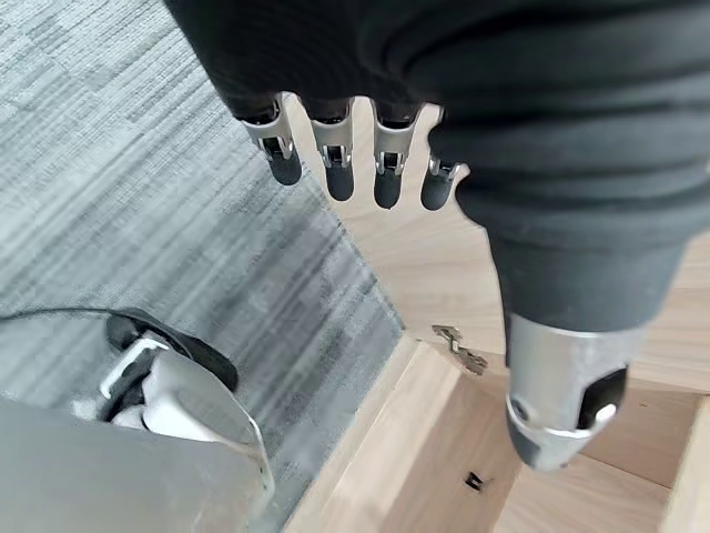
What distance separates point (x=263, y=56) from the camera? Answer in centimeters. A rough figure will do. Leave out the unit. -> 7
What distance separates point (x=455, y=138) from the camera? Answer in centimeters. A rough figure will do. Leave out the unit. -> 6
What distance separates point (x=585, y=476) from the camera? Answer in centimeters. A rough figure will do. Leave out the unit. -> 50
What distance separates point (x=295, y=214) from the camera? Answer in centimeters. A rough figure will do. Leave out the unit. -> 55
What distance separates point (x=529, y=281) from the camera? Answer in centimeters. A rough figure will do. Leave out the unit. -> 7
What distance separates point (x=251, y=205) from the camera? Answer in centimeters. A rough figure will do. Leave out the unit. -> 52
